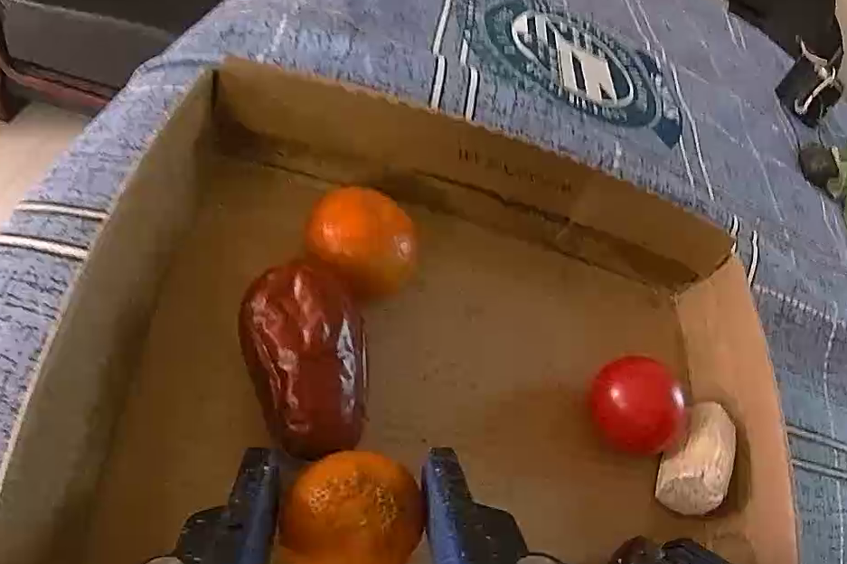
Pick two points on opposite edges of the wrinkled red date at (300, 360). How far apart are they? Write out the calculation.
Real size ≈ 2.8 cm
Edge pixels: (250, 376), (363, 342)
Size in the image = sqrt((363 - 250)^2 + (376 - 342)^2) = 118 px
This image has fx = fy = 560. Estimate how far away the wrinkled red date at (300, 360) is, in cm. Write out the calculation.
Depth = focal length * real size / size in the image = 560 * 2.8 / 118 = 13.3 cm
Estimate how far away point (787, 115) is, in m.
0.36
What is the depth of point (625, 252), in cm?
19.2
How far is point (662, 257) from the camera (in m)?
0.19
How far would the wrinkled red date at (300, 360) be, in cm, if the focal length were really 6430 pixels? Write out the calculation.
Depth = focal length * real size / size in the image = 6430 * 2.8 / 118 = 152.6 cm
